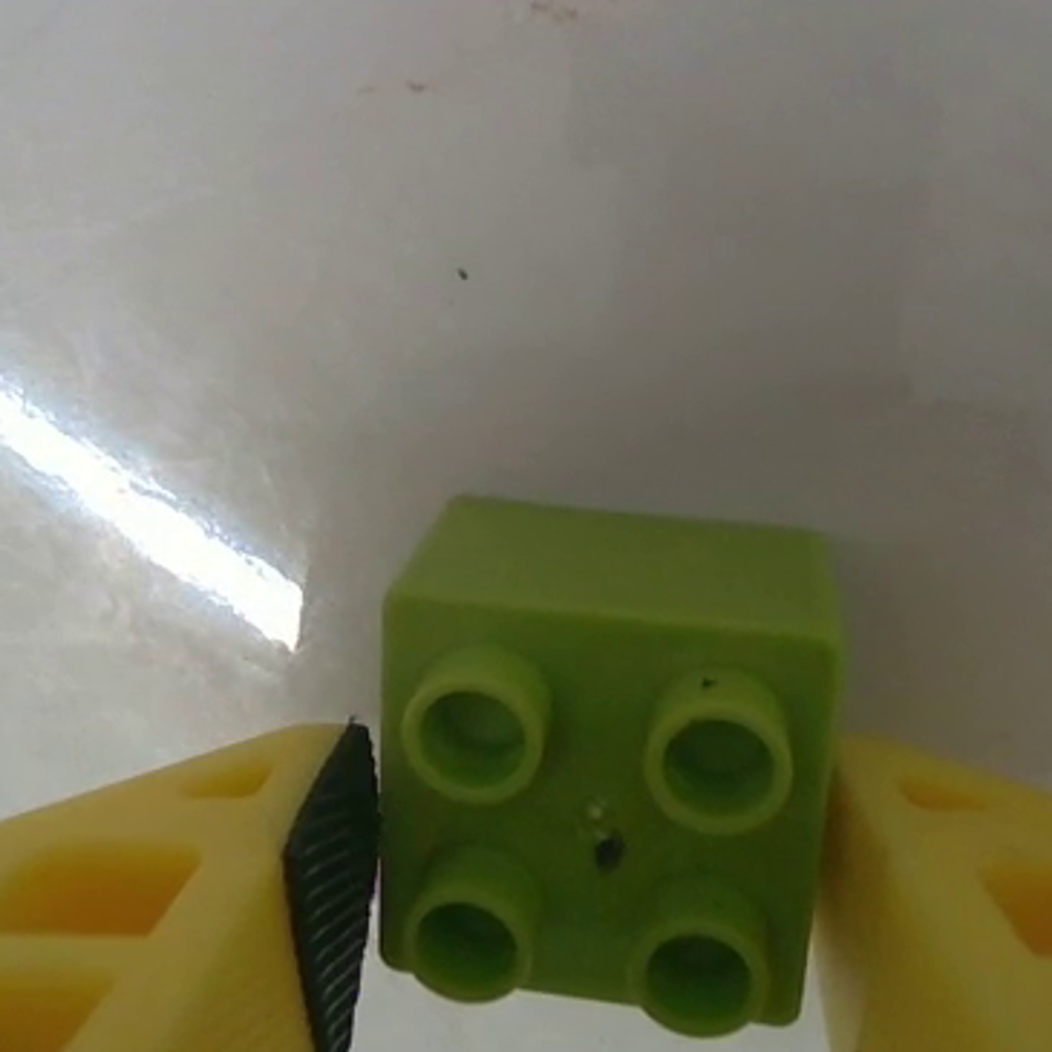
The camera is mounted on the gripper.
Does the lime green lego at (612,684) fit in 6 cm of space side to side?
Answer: Yes
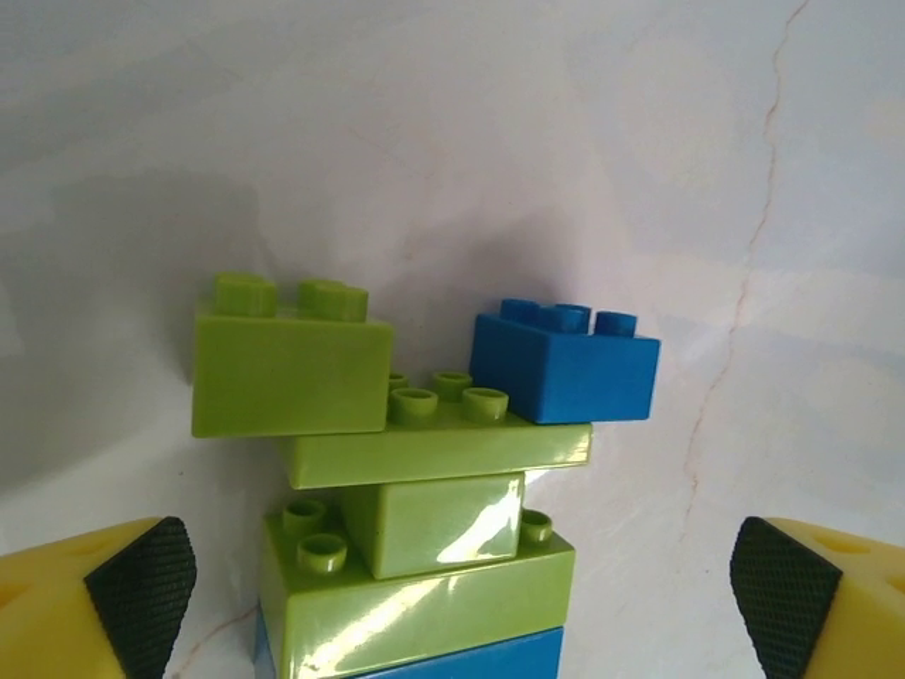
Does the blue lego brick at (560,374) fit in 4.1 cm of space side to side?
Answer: Yes
